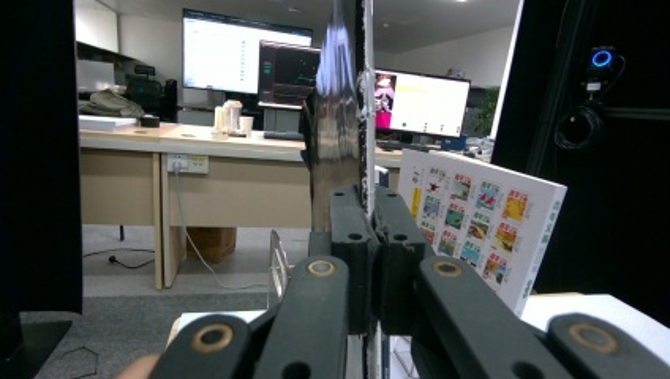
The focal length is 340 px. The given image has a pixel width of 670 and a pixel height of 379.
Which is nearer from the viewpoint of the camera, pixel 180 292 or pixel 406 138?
pixel 180 292

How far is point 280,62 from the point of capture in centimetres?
183.0

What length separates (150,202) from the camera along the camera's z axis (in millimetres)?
1514

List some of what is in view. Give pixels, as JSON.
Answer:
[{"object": "magazine", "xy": [348, 135]}]

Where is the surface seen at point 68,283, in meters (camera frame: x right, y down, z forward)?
(-0.926, 0.326, 1.184)

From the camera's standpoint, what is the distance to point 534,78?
4.661 feet

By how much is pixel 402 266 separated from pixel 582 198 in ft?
5.301

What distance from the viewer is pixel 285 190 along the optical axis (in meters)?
1.638

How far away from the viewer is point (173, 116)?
15.385 ft

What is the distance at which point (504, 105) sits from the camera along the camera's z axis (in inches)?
57.69

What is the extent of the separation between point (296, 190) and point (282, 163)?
5.91 inches

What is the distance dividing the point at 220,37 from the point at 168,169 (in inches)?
101.66

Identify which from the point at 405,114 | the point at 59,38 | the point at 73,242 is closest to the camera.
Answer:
the point at 59,38

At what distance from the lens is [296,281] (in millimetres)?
67

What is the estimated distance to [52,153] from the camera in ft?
3.473

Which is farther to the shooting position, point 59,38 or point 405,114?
point 405,114

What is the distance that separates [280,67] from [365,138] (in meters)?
1.887

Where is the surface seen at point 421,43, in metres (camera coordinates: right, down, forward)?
(1.305, -2.205, 5.126)
